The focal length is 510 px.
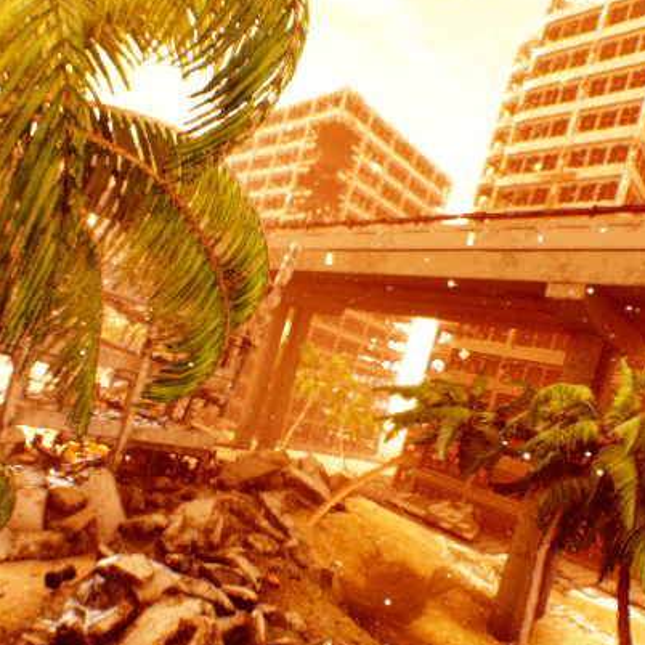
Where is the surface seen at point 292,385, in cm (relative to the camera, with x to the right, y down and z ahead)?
(-290, 583, 4609)

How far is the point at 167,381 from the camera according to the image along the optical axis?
460 cm

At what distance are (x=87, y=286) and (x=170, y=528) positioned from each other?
16346mm

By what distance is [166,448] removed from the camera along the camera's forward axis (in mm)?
23401

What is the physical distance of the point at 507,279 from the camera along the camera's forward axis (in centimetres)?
2766

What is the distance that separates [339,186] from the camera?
68565 mm

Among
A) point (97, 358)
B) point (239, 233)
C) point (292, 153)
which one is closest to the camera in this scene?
point (239, 233)

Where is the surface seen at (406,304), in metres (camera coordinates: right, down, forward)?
(6.01, -1.21, 40.02)

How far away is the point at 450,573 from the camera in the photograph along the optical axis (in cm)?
3025

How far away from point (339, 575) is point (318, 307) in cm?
2712

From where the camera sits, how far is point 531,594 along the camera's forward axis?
1689 cm

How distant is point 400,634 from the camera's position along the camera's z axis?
75.0 feet

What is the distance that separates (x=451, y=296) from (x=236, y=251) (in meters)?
29.8

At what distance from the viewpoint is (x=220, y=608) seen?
13273 millimetres

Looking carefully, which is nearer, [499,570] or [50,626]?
[50,626]

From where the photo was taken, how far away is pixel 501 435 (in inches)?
768

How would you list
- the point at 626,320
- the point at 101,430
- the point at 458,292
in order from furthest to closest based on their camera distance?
the point at 458,292 > the point at 626,320 > the point at 101,430

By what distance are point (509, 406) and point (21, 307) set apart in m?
23.0

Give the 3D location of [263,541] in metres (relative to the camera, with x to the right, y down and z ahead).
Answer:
(-2.41, 8.85, 19.79)

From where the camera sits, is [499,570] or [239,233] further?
[499,570]

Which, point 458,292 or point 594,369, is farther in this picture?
point 458,292

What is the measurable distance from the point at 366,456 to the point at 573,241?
5153 cm

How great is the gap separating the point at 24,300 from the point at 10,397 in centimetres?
1939
